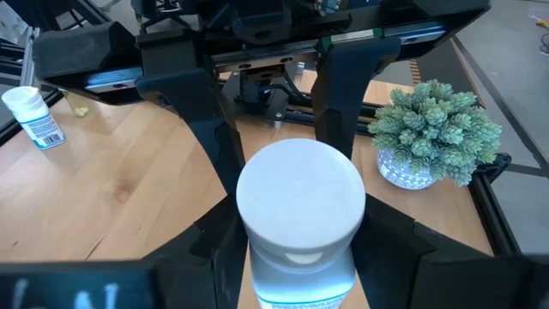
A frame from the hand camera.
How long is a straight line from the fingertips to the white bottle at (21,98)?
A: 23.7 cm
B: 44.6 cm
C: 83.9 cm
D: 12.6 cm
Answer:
B
